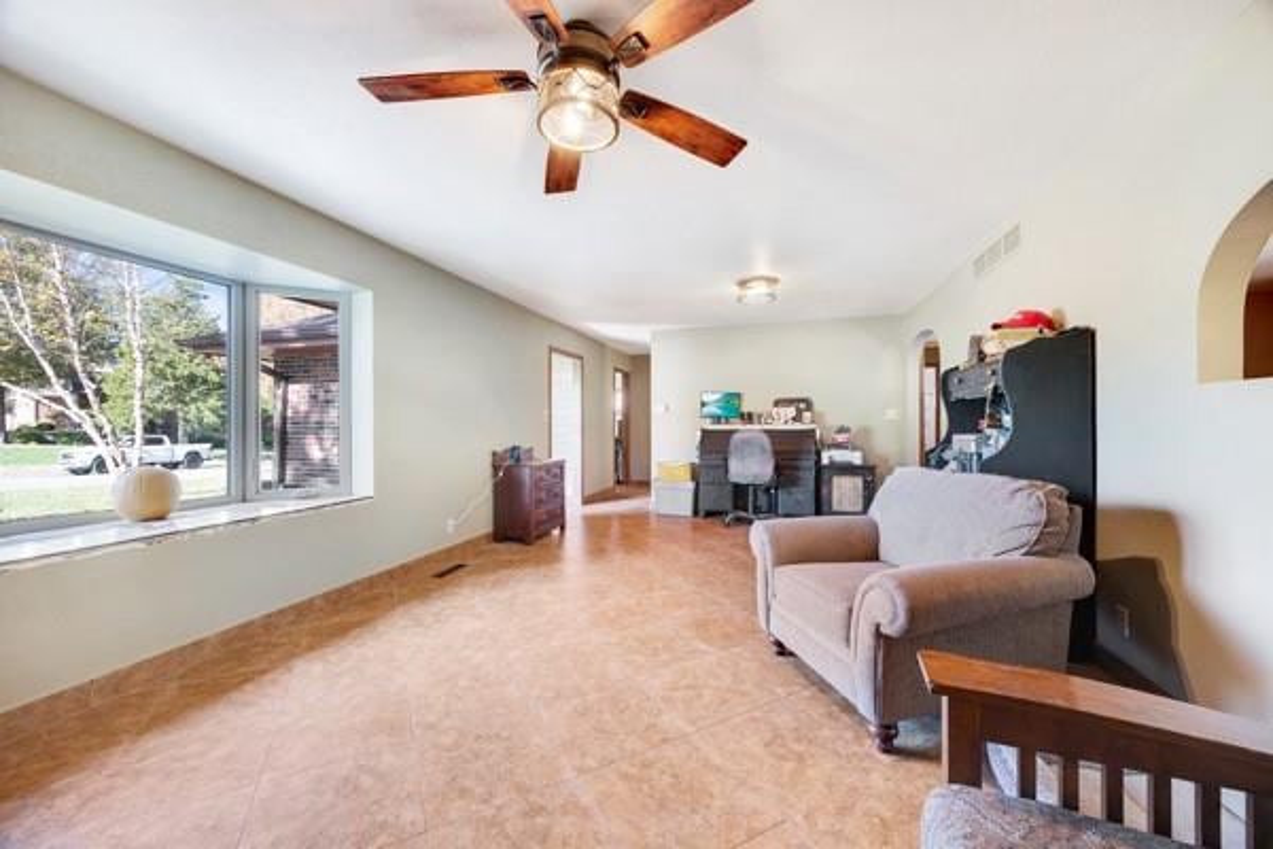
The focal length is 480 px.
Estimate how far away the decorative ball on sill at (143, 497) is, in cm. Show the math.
Opposite edges: (114, 493), (179, 493)
Physical size ≈ 31.4 cm
Apparent size = 179 − 114 = 65 px
Distance = focal length × physical size ÷ apparent size = 480 × 31.4 ÷ 65 = 231.9 cm
